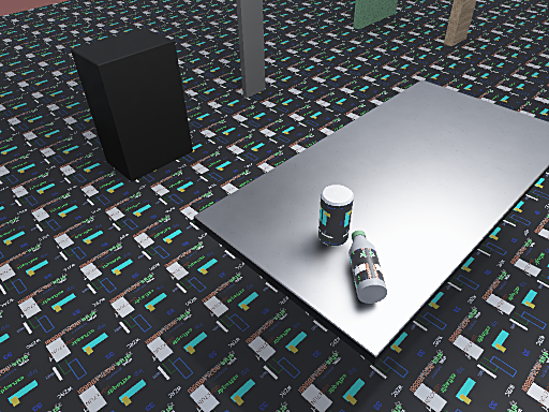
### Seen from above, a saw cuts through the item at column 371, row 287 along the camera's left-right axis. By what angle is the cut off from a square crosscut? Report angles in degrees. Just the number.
1

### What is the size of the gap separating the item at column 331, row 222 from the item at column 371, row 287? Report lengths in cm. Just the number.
0.9

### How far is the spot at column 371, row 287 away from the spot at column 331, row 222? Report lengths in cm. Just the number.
16.2

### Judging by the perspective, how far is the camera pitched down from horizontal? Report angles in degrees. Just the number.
41

